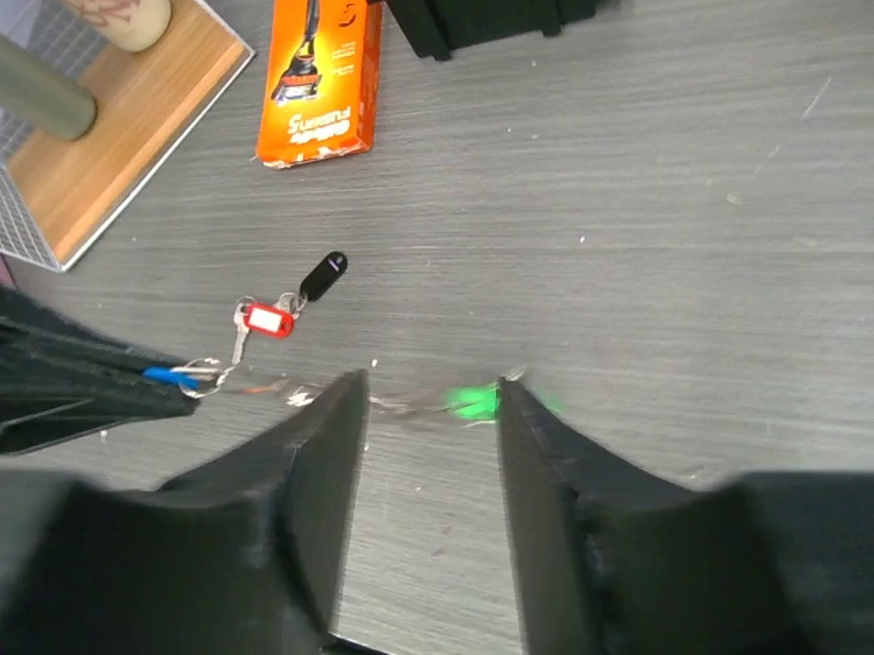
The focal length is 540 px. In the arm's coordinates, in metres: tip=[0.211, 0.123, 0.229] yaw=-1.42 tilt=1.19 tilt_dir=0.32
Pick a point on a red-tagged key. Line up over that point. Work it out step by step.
Red-tagged key: pixel (265, 319)
Going straight down, the gripper lands at: (564, 441)
Gap right in the picture ≈ -0.233 m
Gap up in the picture ≈ 0.100 m
Picture right, in the arm's axes = (cos(yaw), sin(yaw)) = (cos(-1.42), sin(-1.42)) = (0.150, -0.989)
Picture up, in the arm's axes = (-sin(yaw), cos(yaw)) = (0.989, 0.150)
Move = gap right × picture right + gap up × picture up = -0.233 × (0.150, -0.989) + 0.100 × (0.989, 0.150) = (0.064, 0.245) m
Goal = tip + move = (0.211, 0.123) + (0.064, 0.245) = (0.275, 0.368) m
Distance to move = √(0.064² + 0.245²) = 0.253 m
Already lined up (within 0.02 m)? 0.253 ≥ 0.02, so no
